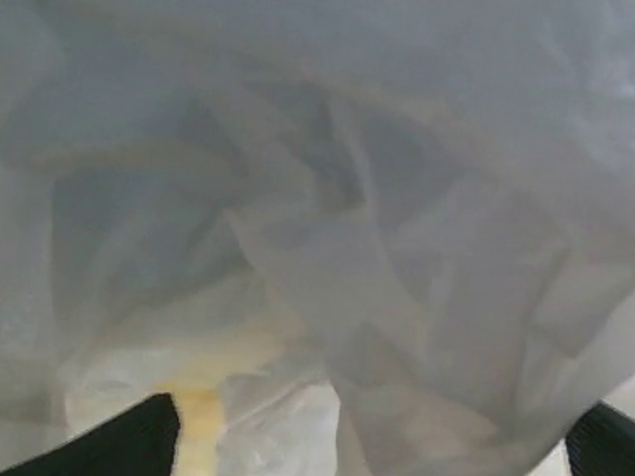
[request] How far is point (311, 441) from where the picture was taken in cm? Reply in plain English.
[reply] The depth is 24.3 cm.
[request] distance camera point (304, 421)
In cm, please. Reply in plain English.
[reply] Somewhere near 24.0 cm.
[request] Depth-wise, which is further back, point (211, 450) or point (96, 458)? Reply in plain English.
[reply] That would be point (211, 450).
[request] Quick one: depth of point (24, 438) in cm? Reply in plain English.
[reply] It's roughly 19.1 cm from the lens.
